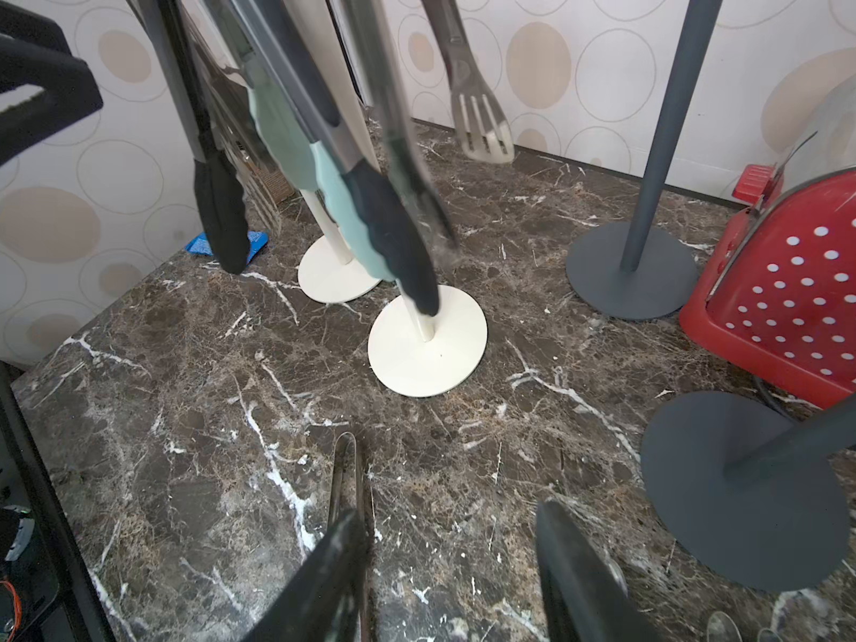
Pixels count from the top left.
Please estimate how far the red toaster near (827, 295) lies ahead of the gripper tips along its pointing axis.
(A) 16.4 cm (B) 30.1 cm
A
Compute the lateral displacement of the red toaster near (827, 295) from the center of the fingertips.
(A) 25.6 cm to the left (B) 25.6 cm to the right
B
